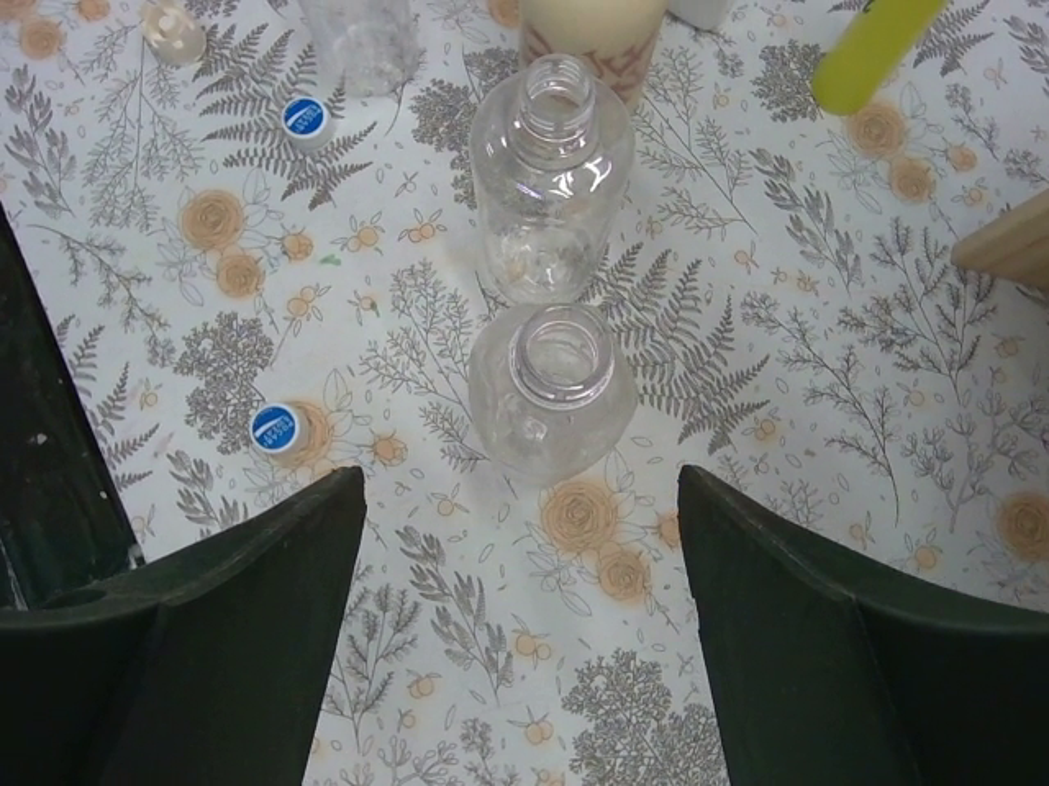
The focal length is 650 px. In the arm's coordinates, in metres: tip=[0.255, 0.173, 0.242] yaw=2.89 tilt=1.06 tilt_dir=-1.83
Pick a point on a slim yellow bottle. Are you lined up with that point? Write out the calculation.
Slim yellow bottle: at (887, 28)
Where the gripper would land, going straight down: (517, 508)
Gap right in the picture ≈ 0.201 m
Gap up in the picture ≈ 0.257 m
Picture right, in the arm's axes = (cos(yaw), sin(yaw)) = (cos(2.89), sin(2.89)) = (-0.969, 0.249)
Picture up, in the arm's axes = (-sin(yaw), cos(yaw)) = (-0.249, -0.969)
Move = gap right × picture right + gap up × picture up = 0.201 × (-0.969, 0.249) + 0.257 × (-0.249, -0.969) = (-0.259, -0.199) m
Target = tip + move = (0.255, 0.173) + (-0.259, -0.199) = (-0.004, -0.026) m
Distance to move = √((-0.259)² + (-0.199)²) = 0.327 m
Lined up (within 0.02 m)? 0.327 ≥ 0.02, so no
